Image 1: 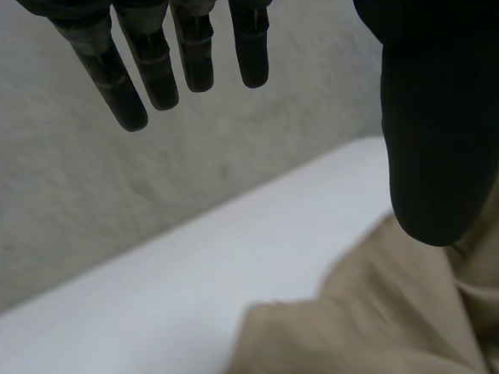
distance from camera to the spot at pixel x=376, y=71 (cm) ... 99.5
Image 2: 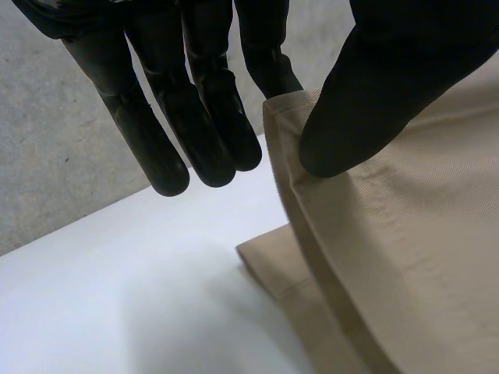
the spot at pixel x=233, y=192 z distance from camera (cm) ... 48.4
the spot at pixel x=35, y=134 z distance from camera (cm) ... 47.5
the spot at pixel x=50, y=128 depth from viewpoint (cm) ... 48.3
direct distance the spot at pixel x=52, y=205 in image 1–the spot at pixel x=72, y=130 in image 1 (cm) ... 13.6
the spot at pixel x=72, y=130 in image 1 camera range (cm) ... 59.4
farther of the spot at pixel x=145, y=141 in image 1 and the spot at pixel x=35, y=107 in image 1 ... spot at pixel x=145, y=141 in image 1
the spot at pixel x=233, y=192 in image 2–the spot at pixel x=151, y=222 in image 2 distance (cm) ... 13.2
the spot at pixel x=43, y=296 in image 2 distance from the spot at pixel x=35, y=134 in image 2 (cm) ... 25.6
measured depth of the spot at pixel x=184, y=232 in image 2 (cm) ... 42.0
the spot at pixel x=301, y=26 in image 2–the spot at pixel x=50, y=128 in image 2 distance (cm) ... 54.3
